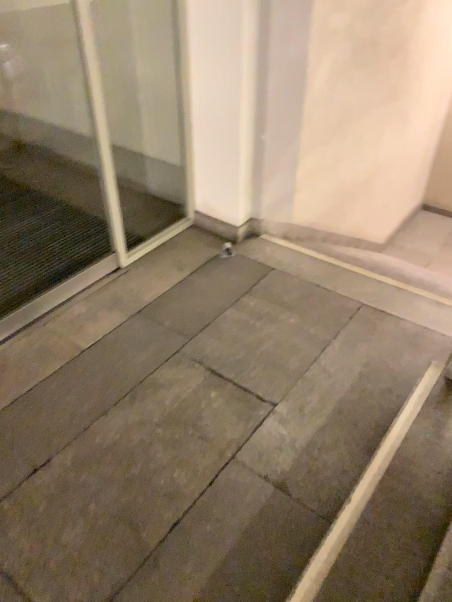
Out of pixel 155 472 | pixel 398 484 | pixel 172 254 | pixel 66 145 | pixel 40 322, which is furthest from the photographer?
pixel 66 145

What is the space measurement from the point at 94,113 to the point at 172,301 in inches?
53.5

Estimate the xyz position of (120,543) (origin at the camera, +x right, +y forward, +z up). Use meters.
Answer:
(-0.35, 1.65, -0.83)

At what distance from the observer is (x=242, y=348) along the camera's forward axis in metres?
2.39

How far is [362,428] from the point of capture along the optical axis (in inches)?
79.0

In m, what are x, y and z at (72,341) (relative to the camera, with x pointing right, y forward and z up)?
(-0.75, 2.44, -0.23)

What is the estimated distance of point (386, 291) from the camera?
2.73 meters

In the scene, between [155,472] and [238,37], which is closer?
[155,472]

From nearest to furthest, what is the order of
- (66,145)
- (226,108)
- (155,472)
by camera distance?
(155,472), (226,108), (66,145)

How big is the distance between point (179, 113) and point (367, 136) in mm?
2108

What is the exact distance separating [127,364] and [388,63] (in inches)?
133

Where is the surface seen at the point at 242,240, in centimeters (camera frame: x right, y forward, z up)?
(11, 321, 35)

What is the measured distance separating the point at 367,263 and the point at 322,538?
218 cm

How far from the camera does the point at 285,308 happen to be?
262 centimetres

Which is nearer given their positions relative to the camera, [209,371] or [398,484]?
[398,484]

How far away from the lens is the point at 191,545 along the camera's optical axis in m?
1.64

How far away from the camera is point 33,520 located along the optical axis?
67.6 inches

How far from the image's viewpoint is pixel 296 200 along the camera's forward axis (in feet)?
12.4

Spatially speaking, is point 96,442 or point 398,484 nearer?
point 398,484

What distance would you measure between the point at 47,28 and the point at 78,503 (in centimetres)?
333

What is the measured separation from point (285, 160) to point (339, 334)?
148cm

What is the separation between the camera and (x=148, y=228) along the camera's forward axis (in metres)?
3.33

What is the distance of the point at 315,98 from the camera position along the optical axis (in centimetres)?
356
